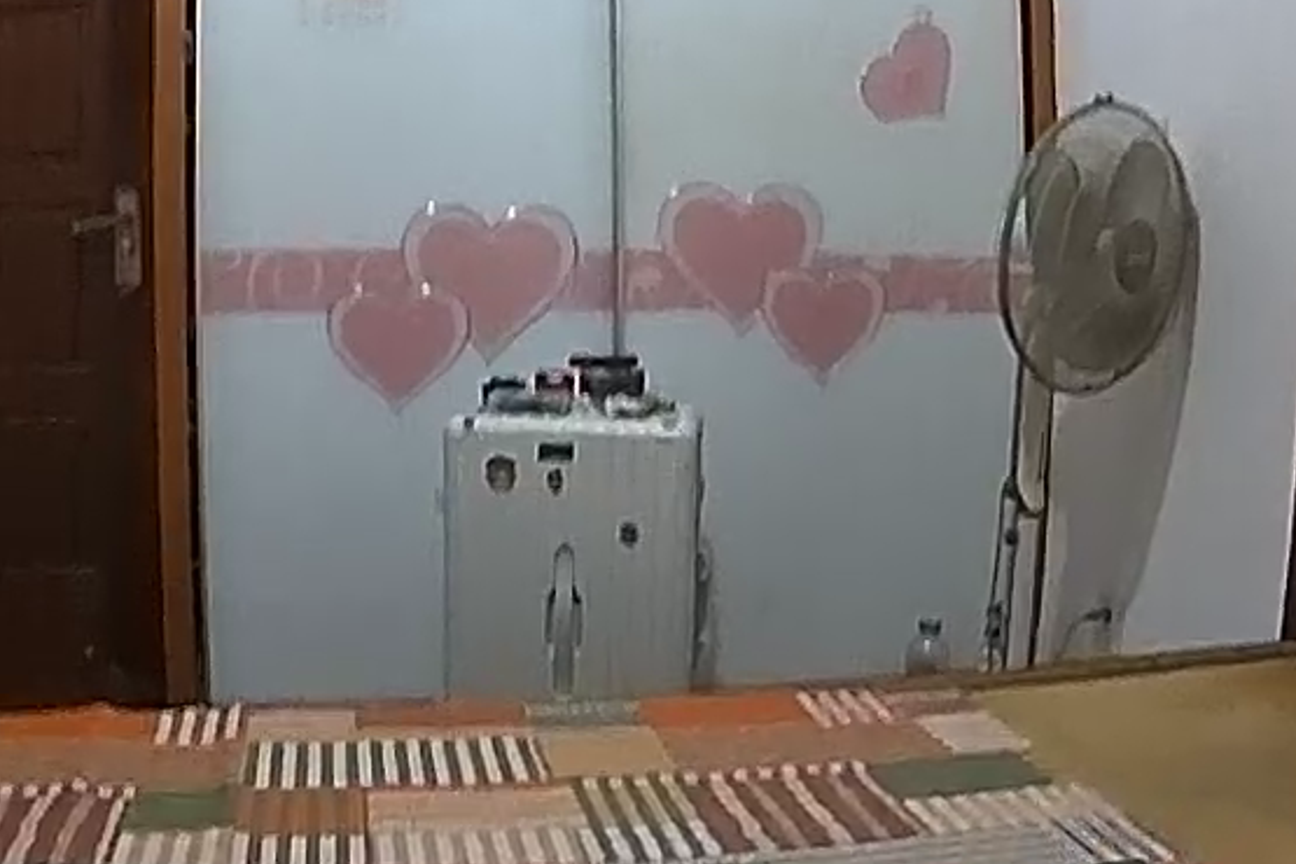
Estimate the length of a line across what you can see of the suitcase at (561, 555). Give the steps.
Physical size: about 36.2 cm
Edge pixels: (444, 555), (699, 555)
Size in the image = 699 - 444 = 255 px
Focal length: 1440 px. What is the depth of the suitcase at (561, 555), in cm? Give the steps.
Distance from the camera = focal length * physical size / size in the image = 1440 * 36.2 / 255 = 204.4 cm
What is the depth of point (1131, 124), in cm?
188.8
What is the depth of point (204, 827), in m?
1.226
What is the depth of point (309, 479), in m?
2.371
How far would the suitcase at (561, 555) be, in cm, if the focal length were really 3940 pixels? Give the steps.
Distance from the camera = focal length * physical size / size in the image = 3940 * 36.2 / 255 = 559.3 cm
